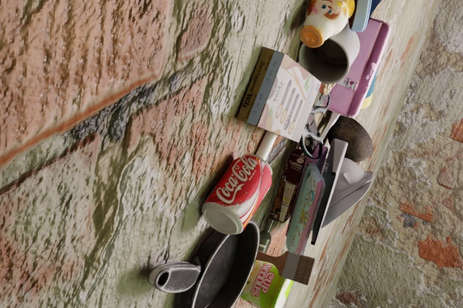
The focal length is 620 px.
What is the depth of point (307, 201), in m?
1.20
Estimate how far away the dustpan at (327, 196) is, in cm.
123.3
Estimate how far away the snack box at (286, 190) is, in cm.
123.1
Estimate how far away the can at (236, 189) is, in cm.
84.3
